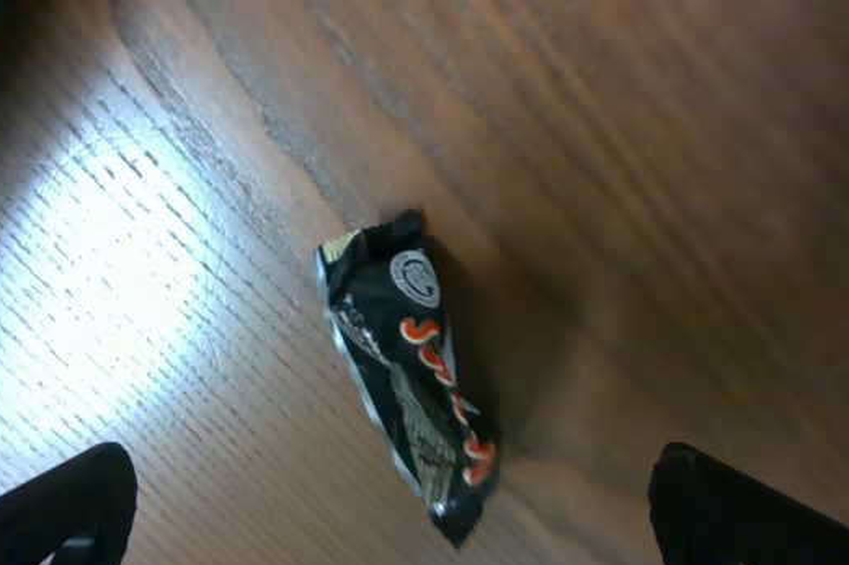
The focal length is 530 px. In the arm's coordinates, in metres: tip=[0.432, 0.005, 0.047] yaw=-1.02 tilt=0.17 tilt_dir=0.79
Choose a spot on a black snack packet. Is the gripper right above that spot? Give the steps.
Black snack packet: at (379, 283)
Going straight down, the gripper lands at: (396, 395)
Offset right in the image ≈ -0.004 m
Offset up in the image ≈ 0.027 m
Image right, in the arm's axes = (cos(yaw), sin(yaw)) = (cos(-1.02), sin(-1.02)) = (0.523, -0.852)
Image up, in the arm's axes = (-sin(yaw), cos(yaw)) = (0.852, 0.523)
Move = offset right × image right + offset up × image up = -0.004 × (0.523, -0.852) + 0.027 × (0.852, 0.523) = (0.021, 0.018) m
New position = tip + move = (0.432, 0.005) + (0.021, 0.018) = (0.453, 0.023) m
Length of the move = √(0.021² + 0.018²) = 0.028 m
Lined up (within 0.02 m)? 0.028 ≥ 0.02, so no
